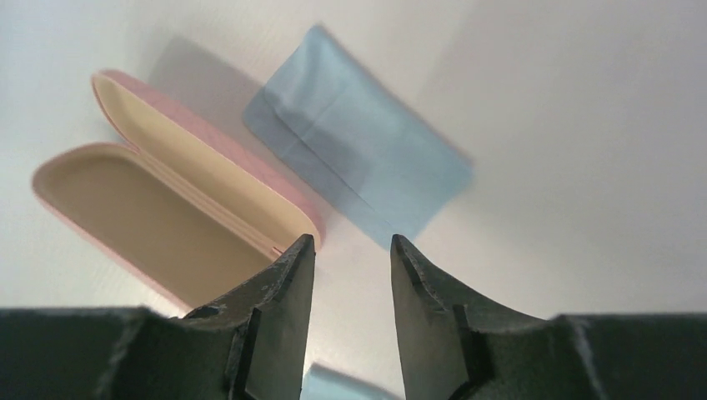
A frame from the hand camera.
I need to line up with the blue cloth seen at (x=339, y=131). How far sideways? Give it in mm. Roughly is fine. -> left: 8 mm
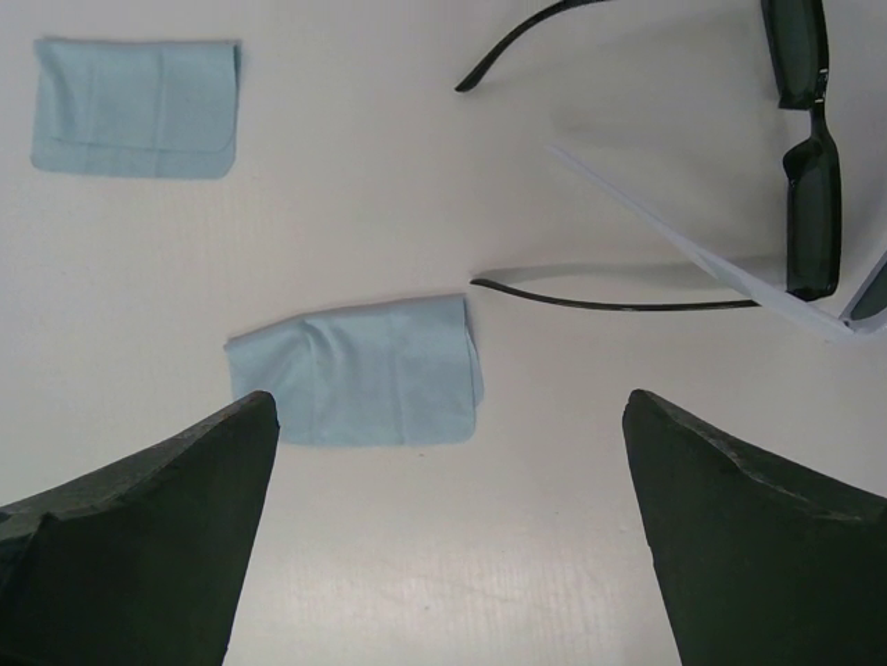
I need to line up with the blue cloth seen at (x=135, y=100). How far sideways? Give it in mm. Roughly is fine. -> left: 181 mm
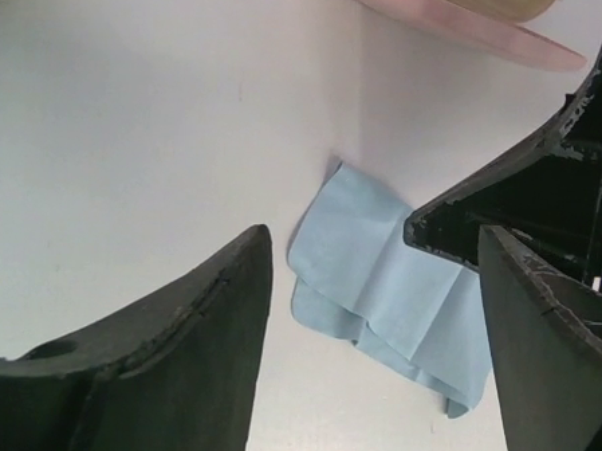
I need to line up with the blue cloth seen at (x=384, y=295). How far sideways? Give it in mm. Roughly is fine. -> right: 3 mm
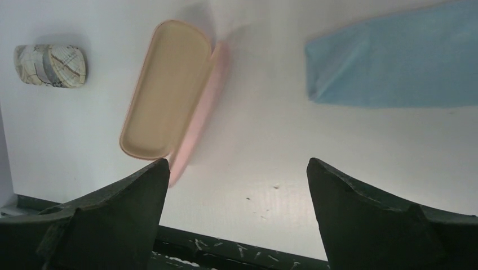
I need to line up with the blue cloth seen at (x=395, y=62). How far sideways? Give it in mm. Roughly is fine. -> right: 122 mm
